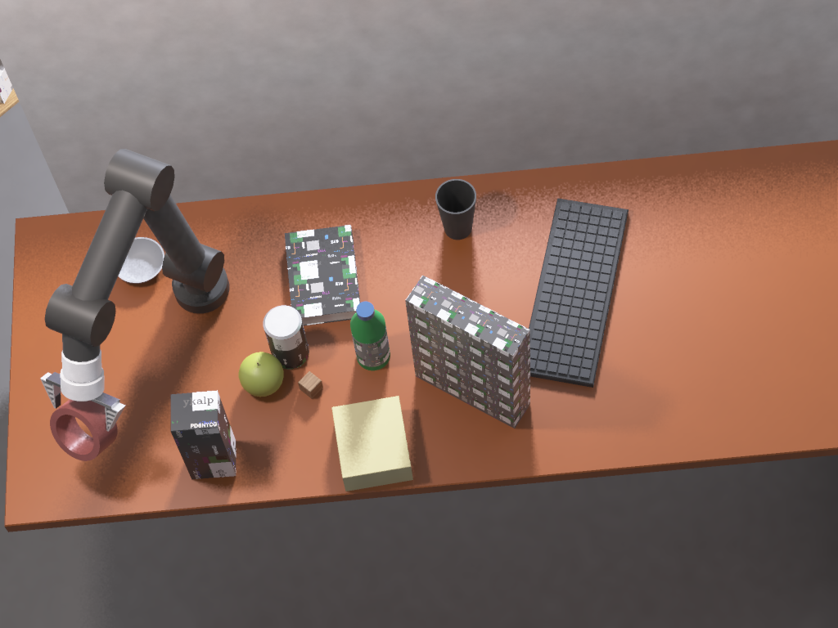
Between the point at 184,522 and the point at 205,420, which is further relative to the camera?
the point at 184,522

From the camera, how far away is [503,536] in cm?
393.2

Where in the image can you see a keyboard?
(575, 291)

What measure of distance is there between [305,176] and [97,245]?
106.1 centimetres

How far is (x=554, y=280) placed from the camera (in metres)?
3.14

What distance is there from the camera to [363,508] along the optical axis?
3982 millimetres

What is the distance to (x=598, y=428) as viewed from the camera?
301.5 centimetres

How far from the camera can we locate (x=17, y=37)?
3.27m

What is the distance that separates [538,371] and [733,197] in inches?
19.80

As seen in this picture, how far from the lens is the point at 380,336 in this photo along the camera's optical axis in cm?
299.6

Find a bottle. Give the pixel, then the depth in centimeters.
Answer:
(370, 337), 298.2 centimeters

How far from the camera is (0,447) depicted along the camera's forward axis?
161.58 inches

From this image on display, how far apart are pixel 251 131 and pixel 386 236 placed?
526 mm

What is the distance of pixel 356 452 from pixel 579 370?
16.32 inches

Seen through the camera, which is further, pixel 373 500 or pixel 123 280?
pixel 373 500

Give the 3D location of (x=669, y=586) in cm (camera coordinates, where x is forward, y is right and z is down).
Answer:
(385.5, 54.3, 59.3)

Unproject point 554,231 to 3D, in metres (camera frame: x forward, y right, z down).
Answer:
(3.184, 0.243, -0.148)

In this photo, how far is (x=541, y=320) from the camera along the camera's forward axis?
3.10 metres

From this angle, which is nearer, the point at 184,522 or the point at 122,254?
the point at 122,254
